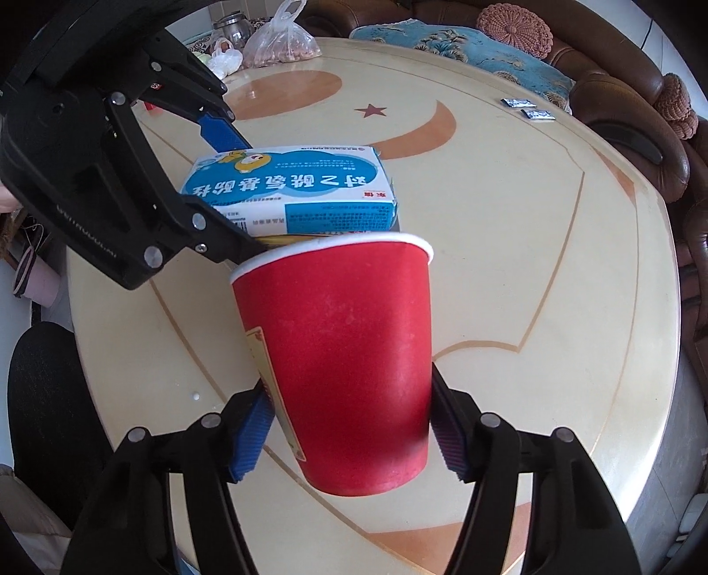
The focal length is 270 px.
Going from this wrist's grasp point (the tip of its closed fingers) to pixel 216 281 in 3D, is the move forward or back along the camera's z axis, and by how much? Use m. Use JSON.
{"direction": "forward", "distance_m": 0.042}

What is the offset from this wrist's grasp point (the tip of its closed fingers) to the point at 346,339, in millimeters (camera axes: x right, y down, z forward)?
(-2, -25, -51)

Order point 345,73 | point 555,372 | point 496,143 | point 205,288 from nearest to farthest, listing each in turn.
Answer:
1. point 555,372
2. point 205,288
3. point 496,143
4. point 345,73

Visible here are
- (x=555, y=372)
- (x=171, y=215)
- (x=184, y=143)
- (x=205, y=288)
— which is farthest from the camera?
(x=184, y=143)

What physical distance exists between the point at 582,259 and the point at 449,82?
34.3 cm

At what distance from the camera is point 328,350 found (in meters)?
0.078

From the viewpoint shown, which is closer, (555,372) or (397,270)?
(397,270)

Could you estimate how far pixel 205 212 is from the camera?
90 millimetres

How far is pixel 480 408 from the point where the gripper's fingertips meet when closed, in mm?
75

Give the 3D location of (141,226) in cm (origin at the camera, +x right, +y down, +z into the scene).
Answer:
(-6.2, -2.2, 6.1)

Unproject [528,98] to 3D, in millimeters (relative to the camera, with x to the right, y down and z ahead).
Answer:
(313, -353, 301)

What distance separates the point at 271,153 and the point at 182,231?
76mm

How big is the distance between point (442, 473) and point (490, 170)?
0.798 ft

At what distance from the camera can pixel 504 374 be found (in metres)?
0.136

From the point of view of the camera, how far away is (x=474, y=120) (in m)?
0.249

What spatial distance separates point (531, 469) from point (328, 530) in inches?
4.33

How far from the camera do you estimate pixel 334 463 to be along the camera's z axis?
0.075 metres

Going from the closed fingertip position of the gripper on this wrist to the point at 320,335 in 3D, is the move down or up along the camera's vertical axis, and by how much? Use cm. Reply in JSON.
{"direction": "up", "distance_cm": 2.6}

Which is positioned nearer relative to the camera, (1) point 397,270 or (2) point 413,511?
(1) point 397,270

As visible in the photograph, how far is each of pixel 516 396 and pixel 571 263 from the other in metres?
0.123

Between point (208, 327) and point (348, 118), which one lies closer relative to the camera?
point (208, 327)

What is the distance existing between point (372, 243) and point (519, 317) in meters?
0.127

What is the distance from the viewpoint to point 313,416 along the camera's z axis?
0.255ft

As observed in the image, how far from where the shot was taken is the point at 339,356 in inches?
3.08

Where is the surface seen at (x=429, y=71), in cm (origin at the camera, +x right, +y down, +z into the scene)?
(13.4, -38.9, 32.8)

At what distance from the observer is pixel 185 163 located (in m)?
0.241

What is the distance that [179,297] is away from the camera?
0.552 feet
